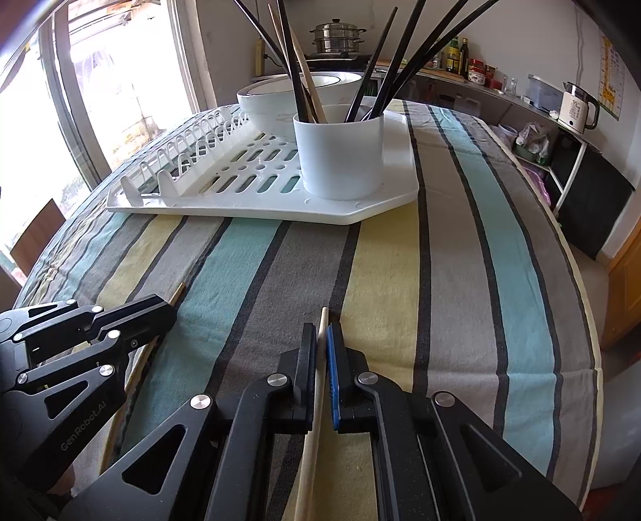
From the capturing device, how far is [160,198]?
22.0 centimetres

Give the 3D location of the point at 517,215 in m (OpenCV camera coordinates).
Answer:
(0.193, -0.051, 0.178)

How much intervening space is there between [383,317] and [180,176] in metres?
0.231

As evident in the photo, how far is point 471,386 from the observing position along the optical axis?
101 millimetres

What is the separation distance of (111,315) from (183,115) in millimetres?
1425

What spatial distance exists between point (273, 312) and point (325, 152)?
0.354ft

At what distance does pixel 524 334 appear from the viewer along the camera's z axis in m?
0.112

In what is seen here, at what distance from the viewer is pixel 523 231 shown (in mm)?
165

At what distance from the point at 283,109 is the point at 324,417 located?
26.1cm

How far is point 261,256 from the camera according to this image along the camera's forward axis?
16.6 centimetres

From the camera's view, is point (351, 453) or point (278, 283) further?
point (278, 283)

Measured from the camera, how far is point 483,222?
175 mm

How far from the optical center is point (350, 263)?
0.158 meters

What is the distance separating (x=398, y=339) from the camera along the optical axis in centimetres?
12.4

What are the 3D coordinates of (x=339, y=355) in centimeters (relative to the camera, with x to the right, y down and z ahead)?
(0.8, 3.4, 9.3)

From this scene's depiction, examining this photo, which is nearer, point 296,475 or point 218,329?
point 296,475

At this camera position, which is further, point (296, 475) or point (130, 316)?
point (130, 316)
